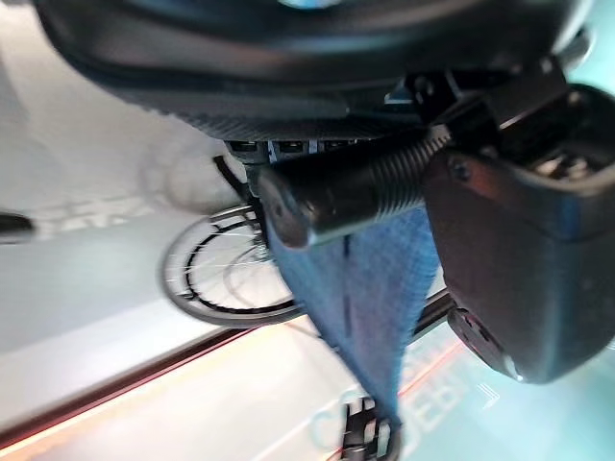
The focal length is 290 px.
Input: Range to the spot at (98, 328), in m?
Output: roughly 0.91 m
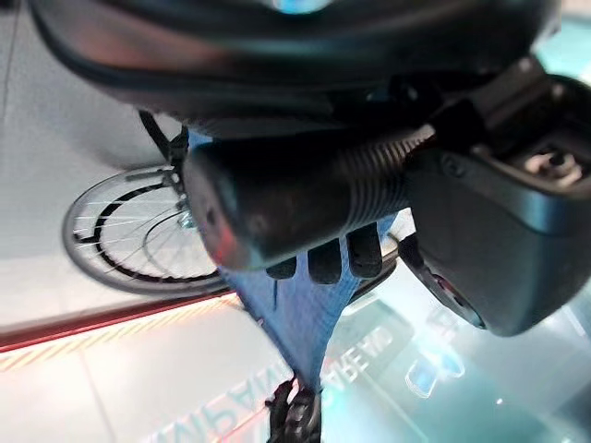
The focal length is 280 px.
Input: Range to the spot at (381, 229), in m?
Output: roughly 0.16 m
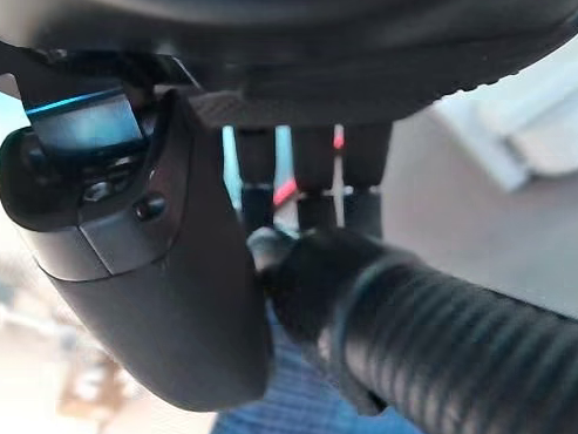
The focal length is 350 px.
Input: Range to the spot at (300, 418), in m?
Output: roughly 0.16 m
